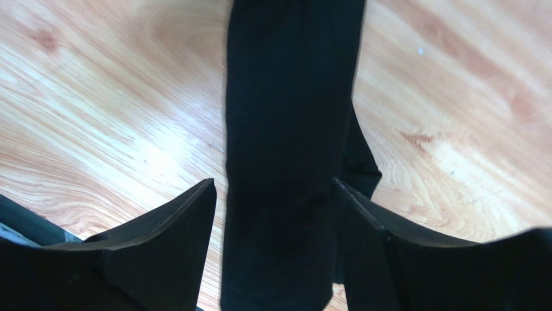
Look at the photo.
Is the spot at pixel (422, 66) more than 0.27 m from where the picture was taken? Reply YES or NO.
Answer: NO
